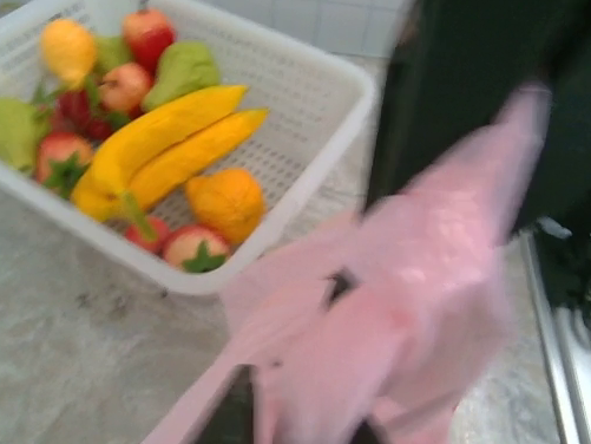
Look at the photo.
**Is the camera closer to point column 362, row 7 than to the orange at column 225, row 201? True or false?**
False

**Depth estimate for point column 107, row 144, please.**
It's roughly 37.9 centimeters from the lens.

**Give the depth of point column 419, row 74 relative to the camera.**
Around 7.2 centimeters.

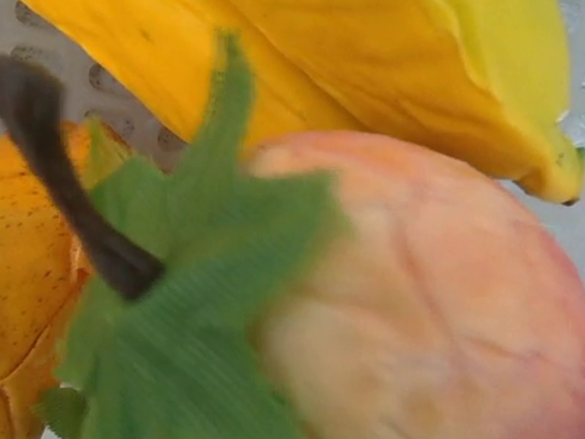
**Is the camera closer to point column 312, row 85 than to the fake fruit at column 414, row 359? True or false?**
False

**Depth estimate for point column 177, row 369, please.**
It's roughly 6.9 centimeters from the lens.

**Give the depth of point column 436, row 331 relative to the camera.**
Around 6.8 centimeters.

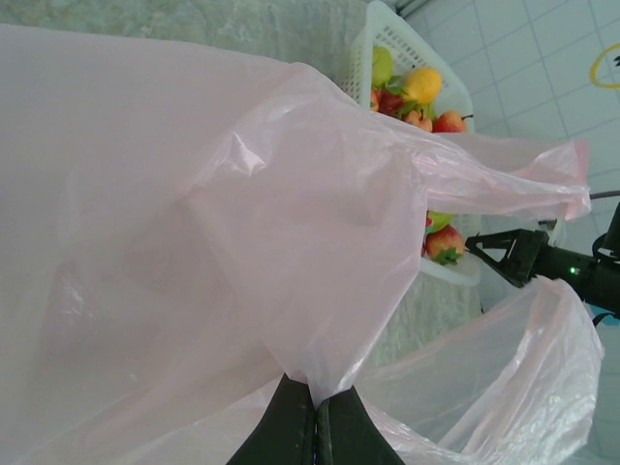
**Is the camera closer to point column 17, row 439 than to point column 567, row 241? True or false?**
True

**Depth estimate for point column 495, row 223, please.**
It's roughly 76.6 centimeters from the lens.

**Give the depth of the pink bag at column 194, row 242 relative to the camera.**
Around 32.5 centimeters.

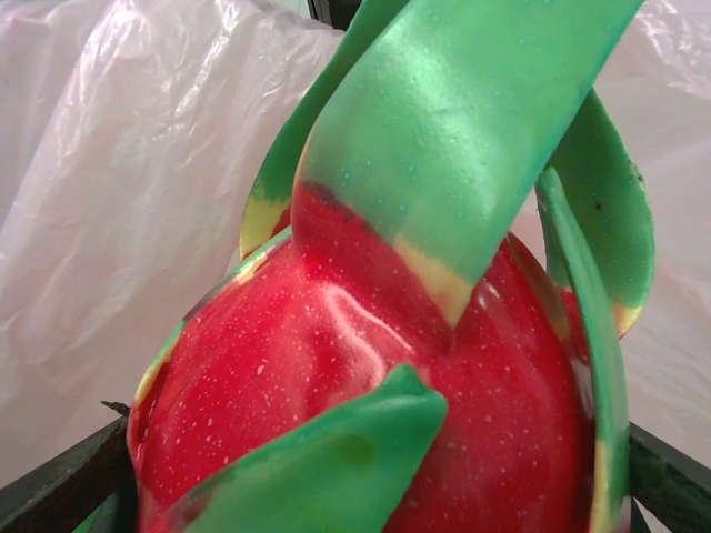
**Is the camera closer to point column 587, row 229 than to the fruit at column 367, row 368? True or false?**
False

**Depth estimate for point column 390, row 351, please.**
It's roughly 6.5 centimeters from the lens.

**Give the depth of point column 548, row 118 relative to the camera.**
Around 5.8 centimeters.

